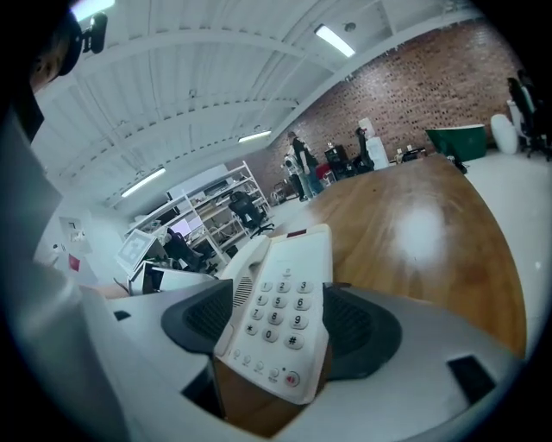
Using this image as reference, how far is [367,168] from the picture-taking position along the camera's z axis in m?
1.97

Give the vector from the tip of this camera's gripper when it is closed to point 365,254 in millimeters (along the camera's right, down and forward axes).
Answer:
(149, 4, 75)

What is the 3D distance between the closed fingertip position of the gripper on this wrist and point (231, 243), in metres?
3.56

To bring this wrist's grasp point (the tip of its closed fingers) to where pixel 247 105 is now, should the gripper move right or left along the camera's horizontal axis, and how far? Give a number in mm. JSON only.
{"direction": "left", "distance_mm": 626}

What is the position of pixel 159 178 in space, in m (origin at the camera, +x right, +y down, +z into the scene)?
(-3.206, -1.107, 2.738)

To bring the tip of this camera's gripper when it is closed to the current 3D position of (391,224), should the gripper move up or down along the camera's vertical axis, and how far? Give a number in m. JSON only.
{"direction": "up", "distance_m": 0.044}

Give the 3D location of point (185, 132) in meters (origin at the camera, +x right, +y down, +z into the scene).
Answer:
(-1.930, -1.816, 2.095)

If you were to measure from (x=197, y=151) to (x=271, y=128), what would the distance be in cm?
266.3

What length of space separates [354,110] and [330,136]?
0.90 metres

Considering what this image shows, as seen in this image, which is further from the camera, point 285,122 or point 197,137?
point 285,122

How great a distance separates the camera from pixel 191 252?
5.819 feet

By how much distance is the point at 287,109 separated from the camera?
3267 millimetres

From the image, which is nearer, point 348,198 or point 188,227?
point 348,198

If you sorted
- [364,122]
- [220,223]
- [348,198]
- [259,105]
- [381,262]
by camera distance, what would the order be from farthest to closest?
[220,223], [259,105], [364,122], [348,198], [381,262]

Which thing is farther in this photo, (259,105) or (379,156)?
(259,105)

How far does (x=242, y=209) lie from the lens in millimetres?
2489

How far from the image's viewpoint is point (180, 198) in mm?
2789

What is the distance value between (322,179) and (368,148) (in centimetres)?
129.7

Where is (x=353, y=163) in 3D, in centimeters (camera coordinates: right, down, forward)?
(138.1, -100.2, 205.6)

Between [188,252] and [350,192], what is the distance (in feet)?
7.05

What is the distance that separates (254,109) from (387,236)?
3.45 meters

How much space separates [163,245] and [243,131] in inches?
146.31

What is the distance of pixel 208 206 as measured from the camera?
10.242 feet

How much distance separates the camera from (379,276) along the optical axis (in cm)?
13.5

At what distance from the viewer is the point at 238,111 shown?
225.1 cm

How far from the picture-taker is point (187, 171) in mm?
3273

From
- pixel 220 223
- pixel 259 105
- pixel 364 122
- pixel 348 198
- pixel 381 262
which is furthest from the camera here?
pixel 220 223
